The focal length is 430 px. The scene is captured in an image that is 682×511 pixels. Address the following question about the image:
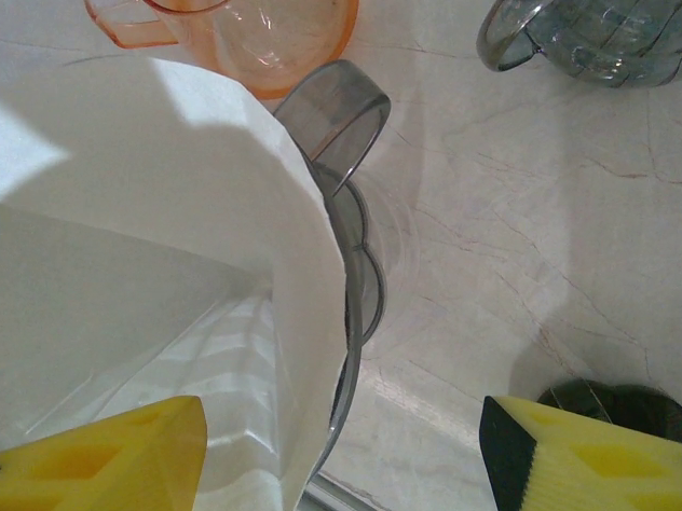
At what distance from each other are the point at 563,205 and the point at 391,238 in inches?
3.64

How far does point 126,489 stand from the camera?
61 mm

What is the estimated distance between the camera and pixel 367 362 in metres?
0.255

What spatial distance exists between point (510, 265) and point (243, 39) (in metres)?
0.206

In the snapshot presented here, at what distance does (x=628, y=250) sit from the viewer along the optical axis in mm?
216

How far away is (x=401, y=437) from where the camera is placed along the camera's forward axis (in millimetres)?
254

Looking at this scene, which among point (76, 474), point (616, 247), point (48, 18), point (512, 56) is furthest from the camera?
point (48, 18)

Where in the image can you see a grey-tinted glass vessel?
(601, 36)

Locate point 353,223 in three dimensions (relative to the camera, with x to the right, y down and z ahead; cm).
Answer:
(0.7, -1.9, 24.8)

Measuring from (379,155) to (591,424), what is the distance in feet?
0.625

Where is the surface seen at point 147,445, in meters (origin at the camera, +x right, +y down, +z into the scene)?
(-0.032, 0.031, 0.068)

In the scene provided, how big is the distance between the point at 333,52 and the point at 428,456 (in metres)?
0.243

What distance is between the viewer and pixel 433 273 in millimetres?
241

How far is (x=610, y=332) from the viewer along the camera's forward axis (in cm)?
22.2

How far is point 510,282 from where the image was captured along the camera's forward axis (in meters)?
0.232

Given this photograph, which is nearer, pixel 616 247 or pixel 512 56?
pixel 512 56

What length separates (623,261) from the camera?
8.56 inches

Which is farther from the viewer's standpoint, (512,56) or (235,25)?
(235,25)
